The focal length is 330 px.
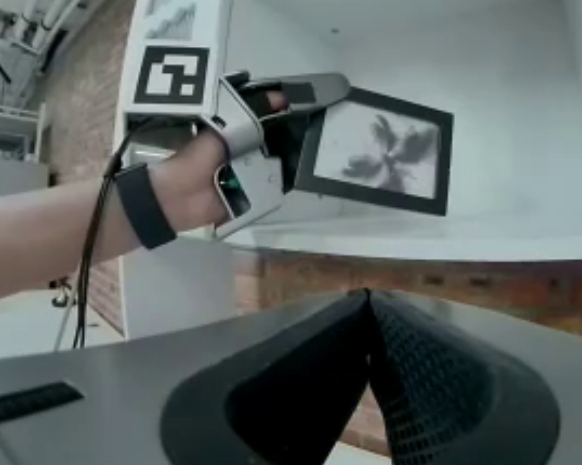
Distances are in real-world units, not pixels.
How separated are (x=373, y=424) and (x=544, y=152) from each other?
0.589m

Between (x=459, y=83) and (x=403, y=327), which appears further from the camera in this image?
(x=459, y=83)

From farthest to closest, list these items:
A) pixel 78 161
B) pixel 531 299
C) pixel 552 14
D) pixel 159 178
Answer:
pixel 78 161 > pixel 531 299 > pixel 552 14 > pixel 159 178

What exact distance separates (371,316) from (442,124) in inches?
10.49

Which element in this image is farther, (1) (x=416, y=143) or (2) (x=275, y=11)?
(2) (x=275, y=11)

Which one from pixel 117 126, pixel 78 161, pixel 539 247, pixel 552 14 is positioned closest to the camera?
pixel 539 247

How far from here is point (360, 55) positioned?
1.610ft

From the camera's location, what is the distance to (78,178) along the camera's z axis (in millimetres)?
1822

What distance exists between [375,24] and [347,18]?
0.050 m

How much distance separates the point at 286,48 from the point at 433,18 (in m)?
0.233

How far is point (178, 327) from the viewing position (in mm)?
665

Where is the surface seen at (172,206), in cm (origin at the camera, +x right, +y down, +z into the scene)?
(-9.1, -1.7, 25.5)

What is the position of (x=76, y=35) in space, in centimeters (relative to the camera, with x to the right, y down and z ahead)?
(-181.8, -141.6, 220.5)

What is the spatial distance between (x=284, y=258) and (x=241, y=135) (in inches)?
21.02

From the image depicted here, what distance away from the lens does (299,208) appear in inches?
18.62

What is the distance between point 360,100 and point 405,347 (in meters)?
0.252

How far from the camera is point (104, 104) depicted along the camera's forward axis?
5.047 ft

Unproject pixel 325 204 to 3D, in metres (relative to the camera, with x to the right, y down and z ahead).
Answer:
(0.052, -0.042, 0.509)

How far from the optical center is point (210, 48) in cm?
22.6

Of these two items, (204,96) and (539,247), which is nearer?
(539,247)

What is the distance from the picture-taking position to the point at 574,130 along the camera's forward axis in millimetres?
300

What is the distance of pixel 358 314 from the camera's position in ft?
0.354

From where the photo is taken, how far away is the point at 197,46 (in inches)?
8.85
